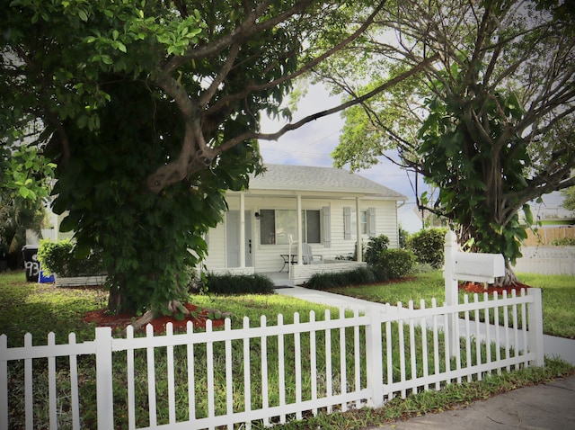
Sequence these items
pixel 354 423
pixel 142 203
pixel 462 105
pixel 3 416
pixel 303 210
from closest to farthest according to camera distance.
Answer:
pixel 3 416 < pixel 354 423 < pixel 142 203 < pixel 462 105 < pixel 303 210

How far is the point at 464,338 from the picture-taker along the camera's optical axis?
22.0 feet

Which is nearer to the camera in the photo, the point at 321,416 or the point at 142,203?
the point at 321,416

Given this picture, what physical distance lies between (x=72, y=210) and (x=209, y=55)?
3100 mm

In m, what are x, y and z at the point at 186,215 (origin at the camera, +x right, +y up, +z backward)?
(-1.49, -0.01, -6.64)

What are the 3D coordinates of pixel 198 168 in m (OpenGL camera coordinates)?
(-1.19, 0.62, -6.03)

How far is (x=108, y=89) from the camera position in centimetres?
635

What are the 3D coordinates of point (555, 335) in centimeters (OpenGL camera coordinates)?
(437, -196, -736)

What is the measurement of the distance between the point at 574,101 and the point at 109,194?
9929mm

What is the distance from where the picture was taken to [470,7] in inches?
405

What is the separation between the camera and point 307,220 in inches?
725

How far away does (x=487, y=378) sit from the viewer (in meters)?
5.01

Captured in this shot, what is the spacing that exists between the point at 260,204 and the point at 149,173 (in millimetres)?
10804

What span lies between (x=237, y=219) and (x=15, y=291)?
7.40 m

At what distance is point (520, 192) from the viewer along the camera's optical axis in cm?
1116

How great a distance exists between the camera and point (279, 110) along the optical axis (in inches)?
256

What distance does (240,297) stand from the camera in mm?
11172

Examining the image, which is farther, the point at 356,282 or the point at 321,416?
the point at 356,282

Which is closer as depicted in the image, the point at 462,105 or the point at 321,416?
the point at 321,416

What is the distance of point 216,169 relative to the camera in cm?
675

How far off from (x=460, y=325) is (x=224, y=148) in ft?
17.7

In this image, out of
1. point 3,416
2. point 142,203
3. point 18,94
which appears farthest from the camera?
point 142,203

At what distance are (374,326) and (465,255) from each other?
1.70 metres
